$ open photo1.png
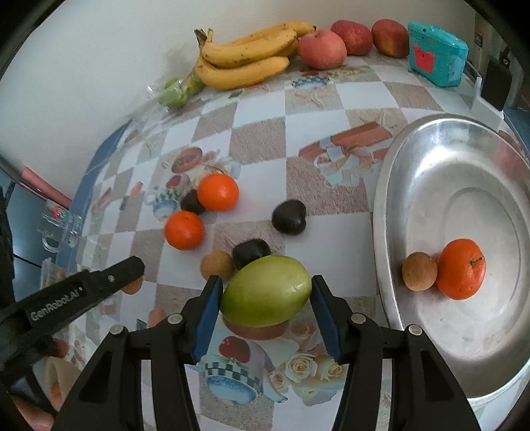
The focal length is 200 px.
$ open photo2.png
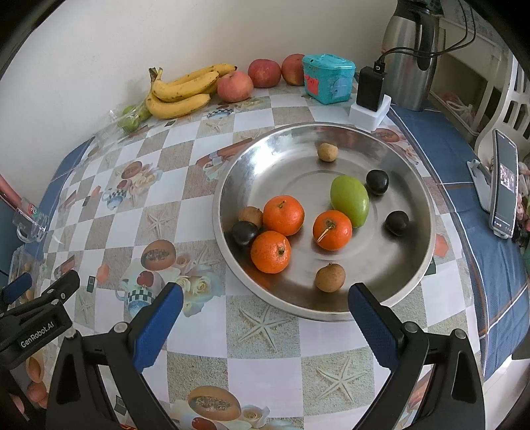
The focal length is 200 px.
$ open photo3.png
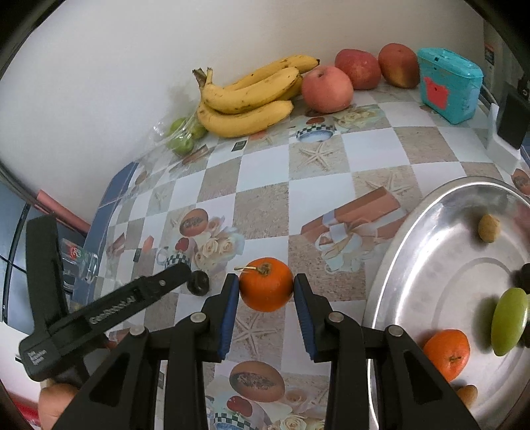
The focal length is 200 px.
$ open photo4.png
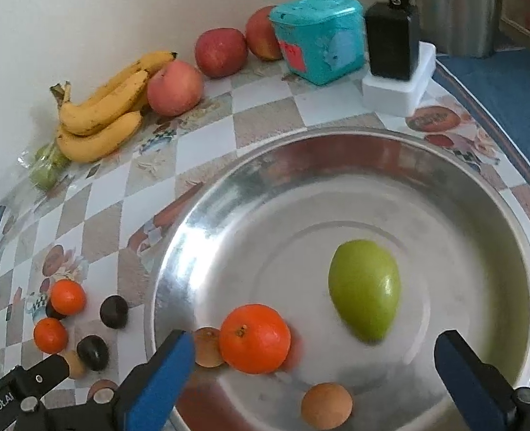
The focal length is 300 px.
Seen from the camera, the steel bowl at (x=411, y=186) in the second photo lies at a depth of 184 mm.
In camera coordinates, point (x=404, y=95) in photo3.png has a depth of 198 mm.
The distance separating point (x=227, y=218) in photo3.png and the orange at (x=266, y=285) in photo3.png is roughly 131 mm.
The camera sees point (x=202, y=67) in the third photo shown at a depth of 296 mm.
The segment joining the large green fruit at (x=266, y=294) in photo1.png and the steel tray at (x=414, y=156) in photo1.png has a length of 147 mm.
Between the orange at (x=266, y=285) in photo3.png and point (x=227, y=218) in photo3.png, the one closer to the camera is the orange at (x=266, y=285) in photo3.png.
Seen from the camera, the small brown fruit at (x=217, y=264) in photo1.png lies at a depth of 145 mm.
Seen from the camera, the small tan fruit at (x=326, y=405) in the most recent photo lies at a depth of 122 mm.
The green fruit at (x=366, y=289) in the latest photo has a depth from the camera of 137 mm.
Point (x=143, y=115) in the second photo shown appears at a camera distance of 377 mm.
